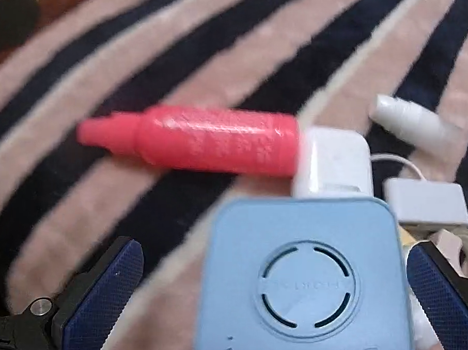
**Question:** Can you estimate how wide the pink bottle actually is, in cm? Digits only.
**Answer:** 3.1

